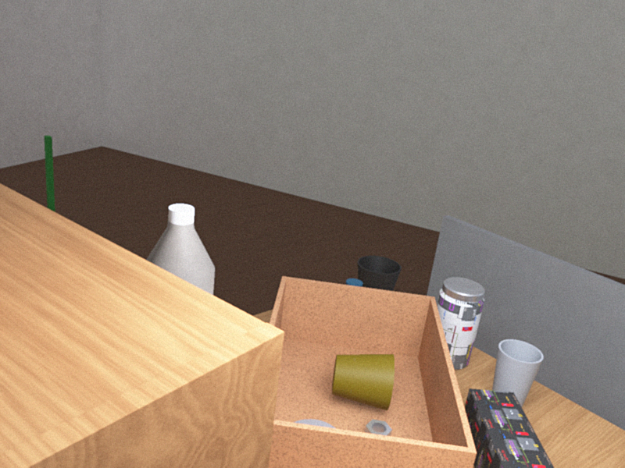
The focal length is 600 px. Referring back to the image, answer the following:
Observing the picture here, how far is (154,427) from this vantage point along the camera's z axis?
33.1 centimetres

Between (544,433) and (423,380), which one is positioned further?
(423,380)

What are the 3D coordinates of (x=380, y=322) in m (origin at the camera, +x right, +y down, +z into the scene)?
(0.117, 0.152, 1.028)

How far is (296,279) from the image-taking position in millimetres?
1012

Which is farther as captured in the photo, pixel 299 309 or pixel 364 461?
pixel 299 309

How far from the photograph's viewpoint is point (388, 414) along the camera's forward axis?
890mm

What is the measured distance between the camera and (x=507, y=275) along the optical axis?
4.476ft

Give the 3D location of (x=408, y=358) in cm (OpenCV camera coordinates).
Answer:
(16.7, 21.7, 104.1)

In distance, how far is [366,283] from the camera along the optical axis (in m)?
1.196

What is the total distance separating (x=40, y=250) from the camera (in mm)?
479

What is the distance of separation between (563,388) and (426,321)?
496mm

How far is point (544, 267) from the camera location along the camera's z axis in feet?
4.243

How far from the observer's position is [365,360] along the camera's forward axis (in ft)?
2.882

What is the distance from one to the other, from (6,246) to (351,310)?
2.097ft

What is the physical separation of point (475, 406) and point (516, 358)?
154 millimetres

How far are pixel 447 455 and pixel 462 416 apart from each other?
67 mm

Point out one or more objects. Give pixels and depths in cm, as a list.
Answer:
- cup (365, 378): 86.2 cm
- jar (460, 317): 98.4 cm

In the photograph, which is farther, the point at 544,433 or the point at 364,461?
the point at 544,433
